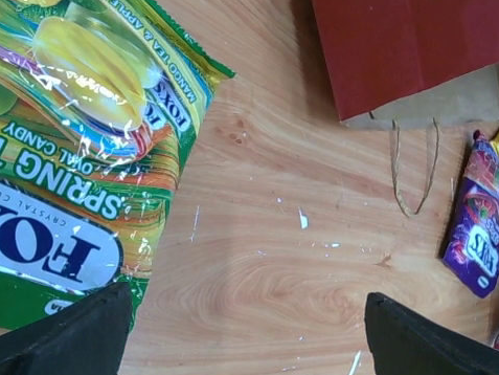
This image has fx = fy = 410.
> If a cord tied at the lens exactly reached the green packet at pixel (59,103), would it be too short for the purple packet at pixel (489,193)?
yes
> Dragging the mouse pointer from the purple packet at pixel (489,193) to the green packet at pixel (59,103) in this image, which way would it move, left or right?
left
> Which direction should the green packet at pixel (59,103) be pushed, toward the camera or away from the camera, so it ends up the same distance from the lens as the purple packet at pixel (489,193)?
away from the camera
